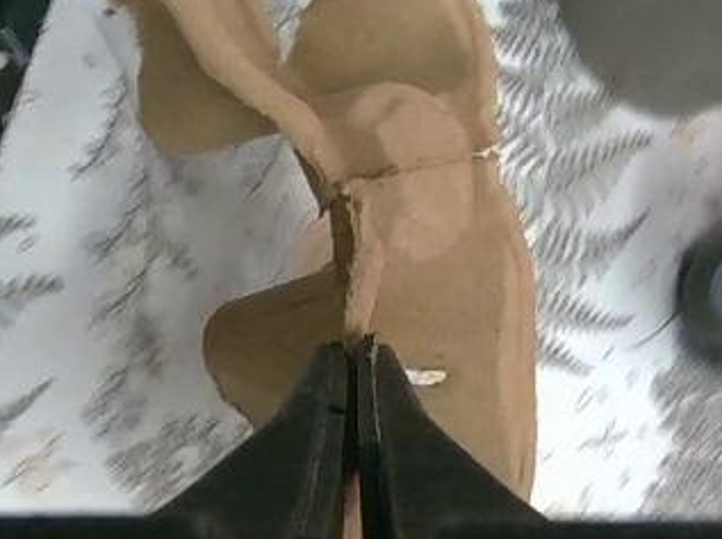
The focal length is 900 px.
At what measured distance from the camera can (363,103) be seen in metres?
0.164

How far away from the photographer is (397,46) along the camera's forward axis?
19.0cm

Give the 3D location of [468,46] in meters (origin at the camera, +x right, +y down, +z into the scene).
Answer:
(0.023, -0.047, 0.189)

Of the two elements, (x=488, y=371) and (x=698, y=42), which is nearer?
(x=488, y=371)

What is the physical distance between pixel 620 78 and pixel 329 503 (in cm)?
28.4

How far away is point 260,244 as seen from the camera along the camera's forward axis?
287 mm

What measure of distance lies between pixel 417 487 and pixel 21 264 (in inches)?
7.92

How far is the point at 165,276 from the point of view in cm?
27.4

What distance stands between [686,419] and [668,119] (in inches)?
4.72

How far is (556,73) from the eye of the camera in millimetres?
337

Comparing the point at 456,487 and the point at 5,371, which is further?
the point at 5,371

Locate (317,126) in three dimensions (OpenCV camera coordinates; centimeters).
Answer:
(-0.7, -2.4, 15.1)

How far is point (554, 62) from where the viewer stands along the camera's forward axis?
336 millimetres

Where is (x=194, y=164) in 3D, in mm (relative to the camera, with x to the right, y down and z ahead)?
(-52, -33, 279)

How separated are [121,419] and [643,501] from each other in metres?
0.201

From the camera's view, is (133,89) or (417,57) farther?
(133,89)

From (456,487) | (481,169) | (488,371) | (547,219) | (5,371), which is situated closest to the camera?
(456,487)

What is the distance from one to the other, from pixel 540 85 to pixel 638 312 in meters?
0.096

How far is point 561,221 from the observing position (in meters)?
0.335

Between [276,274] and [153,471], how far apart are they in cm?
7.2

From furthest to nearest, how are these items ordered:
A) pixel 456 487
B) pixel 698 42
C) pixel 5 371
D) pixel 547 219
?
pixel 547 219 → pixel 698 42 → pixel 5 371 → pixel 456 487

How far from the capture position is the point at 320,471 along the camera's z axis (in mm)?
91

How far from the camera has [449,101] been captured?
18.4 centimetres
